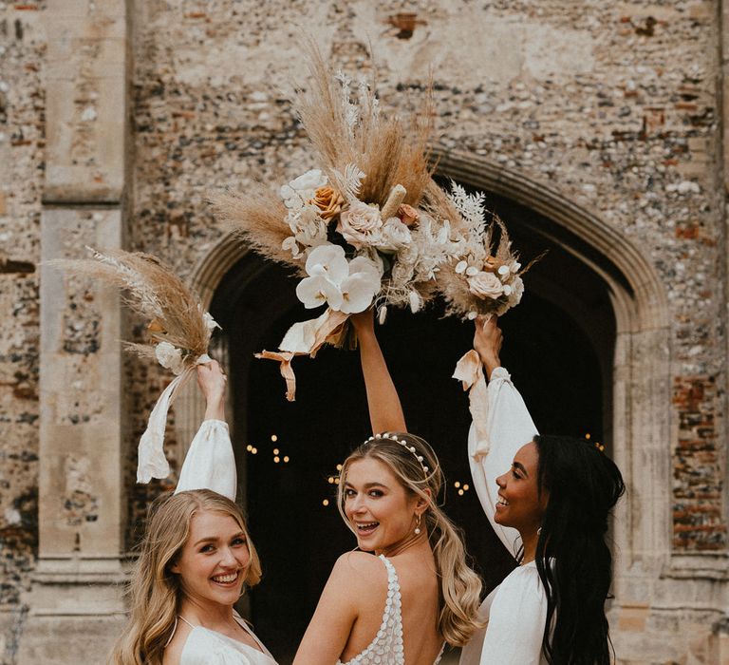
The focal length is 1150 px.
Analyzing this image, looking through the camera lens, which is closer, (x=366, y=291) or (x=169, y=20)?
(x=366, y=291)

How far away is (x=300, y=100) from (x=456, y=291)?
2.48ft

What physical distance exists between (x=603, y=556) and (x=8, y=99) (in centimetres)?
658

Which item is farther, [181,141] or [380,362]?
[181,141]

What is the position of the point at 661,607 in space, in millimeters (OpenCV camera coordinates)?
(1980, 1834, 7699)

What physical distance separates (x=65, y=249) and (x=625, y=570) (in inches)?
174

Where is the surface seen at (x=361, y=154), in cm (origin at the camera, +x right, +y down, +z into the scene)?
(-1, -50, 323)

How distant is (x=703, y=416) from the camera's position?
788cm

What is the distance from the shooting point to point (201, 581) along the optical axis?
9.22 feet

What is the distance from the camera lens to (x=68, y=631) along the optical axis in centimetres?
751

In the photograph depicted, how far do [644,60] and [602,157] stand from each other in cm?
75

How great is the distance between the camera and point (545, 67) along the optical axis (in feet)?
26.8

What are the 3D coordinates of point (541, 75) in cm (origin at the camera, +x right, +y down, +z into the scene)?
(125, -182, 816)

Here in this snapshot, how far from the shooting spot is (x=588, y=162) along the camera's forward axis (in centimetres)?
812

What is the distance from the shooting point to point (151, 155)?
27.0 feet

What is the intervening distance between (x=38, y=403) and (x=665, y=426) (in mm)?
4329

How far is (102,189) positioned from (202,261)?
2.76 ft

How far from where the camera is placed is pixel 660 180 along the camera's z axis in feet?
26.6

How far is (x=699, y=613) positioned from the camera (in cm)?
763

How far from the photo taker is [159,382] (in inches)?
319
